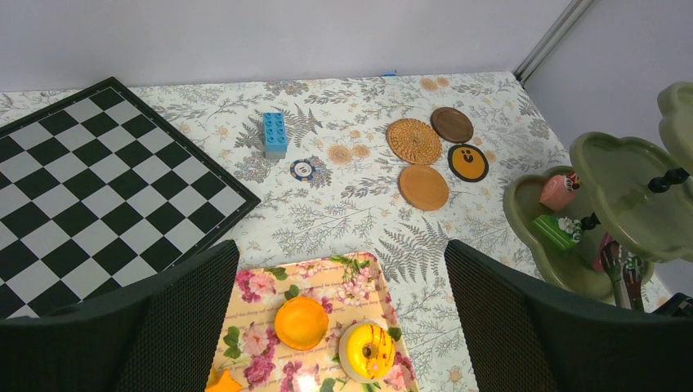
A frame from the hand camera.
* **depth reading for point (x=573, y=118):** 79.2 cm.
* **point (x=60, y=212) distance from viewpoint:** 42.5 cm.
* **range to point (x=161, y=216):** 45.4 cm.
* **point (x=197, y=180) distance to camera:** 49.0 cm.
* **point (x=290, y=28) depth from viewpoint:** 57.0 cm.
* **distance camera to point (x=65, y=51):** 48.7 cm.
